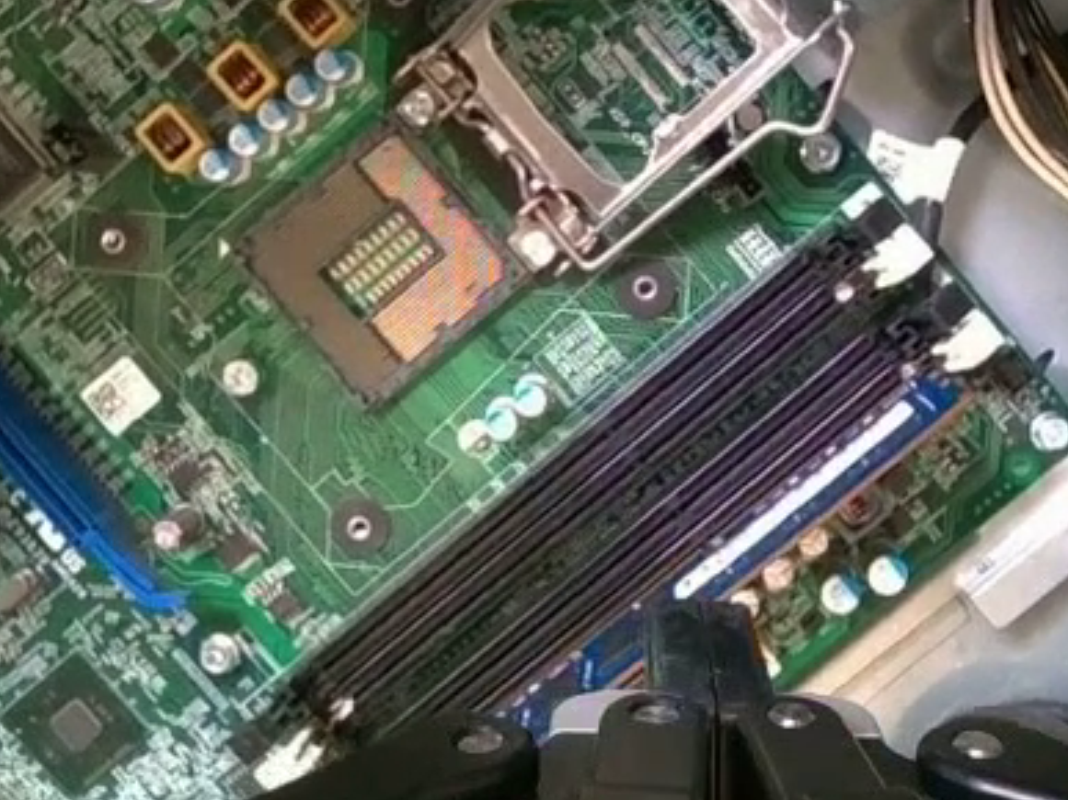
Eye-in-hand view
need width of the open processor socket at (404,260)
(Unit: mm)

38 mm.

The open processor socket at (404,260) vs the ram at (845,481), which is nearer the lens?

The ram.

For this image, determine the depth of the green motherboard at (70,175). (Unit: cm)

21.4 cm.

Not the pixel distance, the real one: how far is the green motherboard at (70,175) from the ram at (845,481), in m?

0.160 m.

